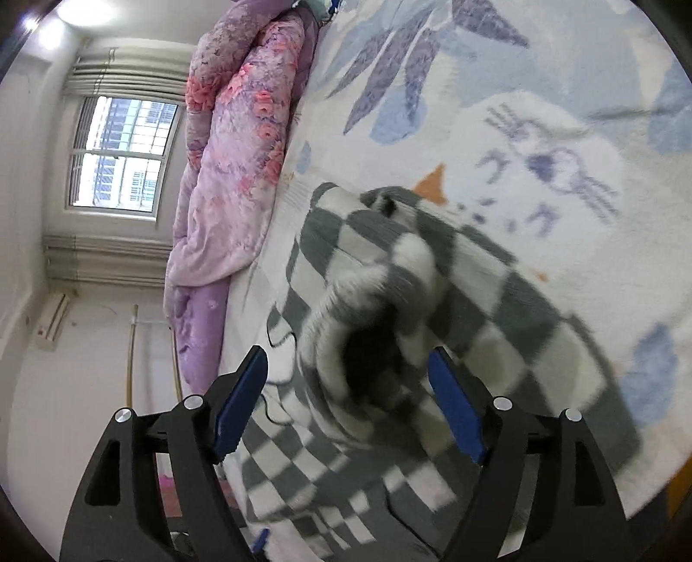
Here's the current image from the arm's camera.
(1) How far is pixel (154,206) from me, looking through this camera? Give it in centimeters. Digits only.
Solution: 250.7
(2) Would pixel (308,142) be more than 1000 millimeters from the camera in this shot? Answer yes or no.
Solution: no
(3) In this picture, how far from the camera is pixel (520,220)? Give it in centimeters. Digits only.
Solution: 16.4
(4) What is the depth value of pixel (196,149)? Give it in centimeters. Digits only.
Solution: 68.5
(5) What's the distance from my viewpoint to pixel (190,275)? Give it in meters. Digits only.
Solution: 0.750
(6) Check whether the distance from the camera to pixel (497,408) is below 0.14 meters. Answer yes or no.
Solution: yes
